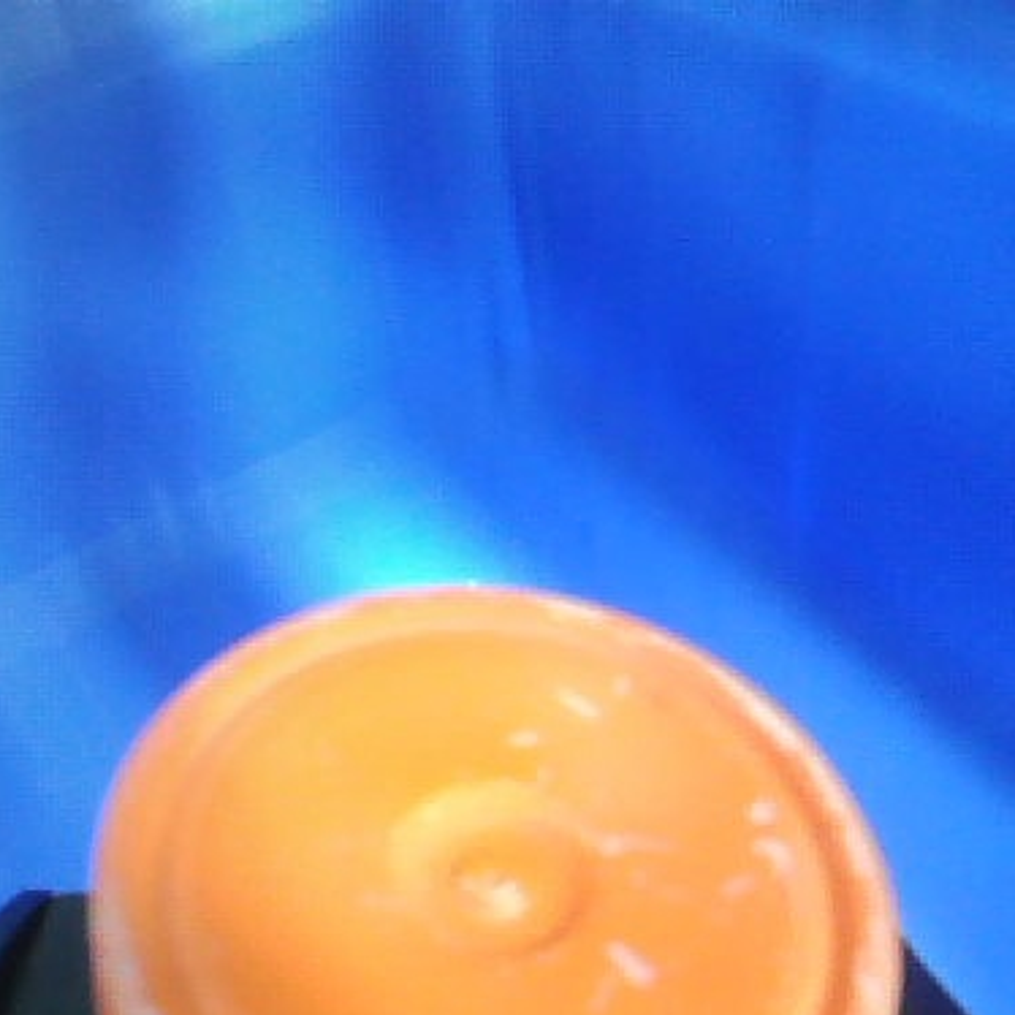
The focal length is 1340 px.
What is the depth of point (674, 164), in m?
0.338
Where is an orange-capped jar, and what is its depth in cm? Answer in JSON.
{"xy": [500, 956], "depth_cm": 7.8}
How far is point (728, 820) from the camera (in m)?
0.085
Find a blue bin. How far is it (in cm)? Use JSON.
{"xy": [44, 340], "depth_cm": 35.4}
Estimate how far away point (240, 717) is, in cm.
8.9
